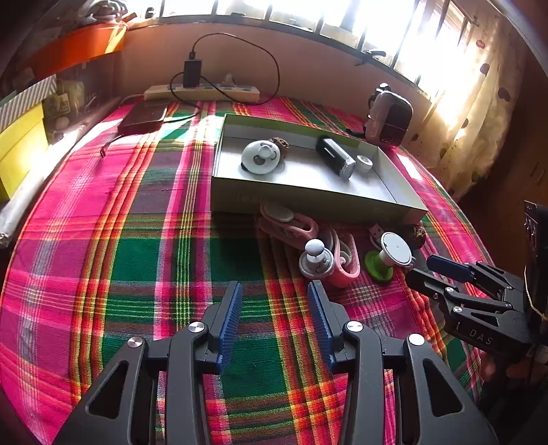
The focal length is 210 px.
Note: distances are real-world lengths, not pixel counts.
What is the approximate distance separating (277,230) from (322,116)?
0.416 meters

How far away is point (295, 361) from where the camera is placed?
11.2cm

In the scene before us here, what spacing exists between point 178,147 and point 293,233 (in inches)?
7.23

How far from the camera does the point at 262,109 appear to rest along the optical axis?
14.87 inches

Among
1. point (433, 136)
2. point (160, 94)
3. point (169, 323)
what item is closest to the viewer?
point (169, 323)

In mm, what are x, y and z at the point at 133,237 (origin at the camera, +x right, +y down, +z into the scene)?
(-109, 4, 138)

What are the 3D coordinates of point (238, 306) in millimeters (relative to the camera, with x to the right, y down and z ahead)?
(-19, 40, 108)

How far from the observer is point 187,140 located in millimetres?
239

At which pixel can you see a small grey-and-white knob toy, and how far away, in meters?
[315,260], 0.141 meters

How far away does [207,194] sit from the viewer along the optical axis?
7.27 inches

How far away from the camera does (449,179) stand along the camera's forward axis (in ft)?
2.100

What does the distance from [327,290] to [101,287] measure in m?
0.166

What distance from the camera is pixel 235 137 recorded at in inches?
10.20

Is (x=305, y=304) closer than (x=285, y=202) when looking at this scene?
Yes

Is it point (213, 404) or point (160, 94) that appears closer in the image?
point (213, 404)

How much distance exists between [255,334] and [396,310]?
0.393 feet

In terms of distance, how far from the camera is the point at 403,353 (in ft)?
0.201

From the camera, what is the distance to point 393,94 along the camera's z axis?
0.315 meters
